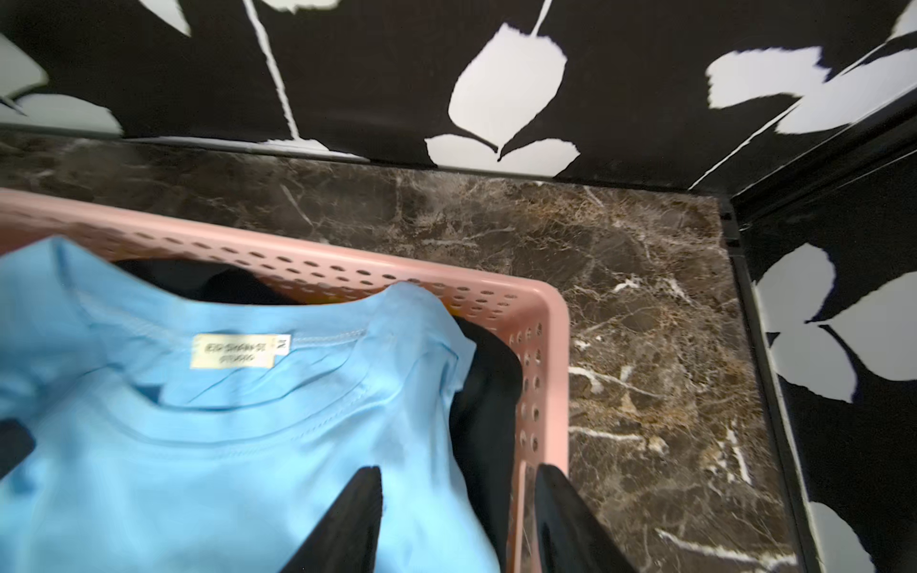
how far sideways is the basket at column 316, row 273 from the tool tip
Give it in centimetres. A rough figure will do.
8cm left.
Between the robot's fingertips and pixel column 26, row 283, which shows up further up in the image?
Pixel column 26, row 283.
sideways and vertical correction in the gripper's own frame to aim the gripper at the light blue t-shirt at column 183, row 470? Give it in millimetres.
134mm left, 55mm down.
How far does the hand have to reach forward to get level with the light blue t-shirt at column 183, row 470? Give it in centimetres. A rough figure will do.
4cm.
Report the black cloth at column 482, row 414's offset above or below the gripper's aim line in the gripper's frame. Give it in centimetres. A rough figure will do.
4cm down.
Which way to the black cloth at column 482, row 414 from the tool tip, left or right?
Right.
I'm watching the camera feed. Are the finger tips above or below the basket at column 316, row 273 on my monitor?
Below.
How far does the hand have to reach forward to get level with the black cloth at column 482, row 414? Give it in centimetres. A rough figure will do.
7cm.
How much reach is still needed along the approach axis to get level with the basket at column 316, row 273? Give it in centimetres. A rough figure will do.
10cm.
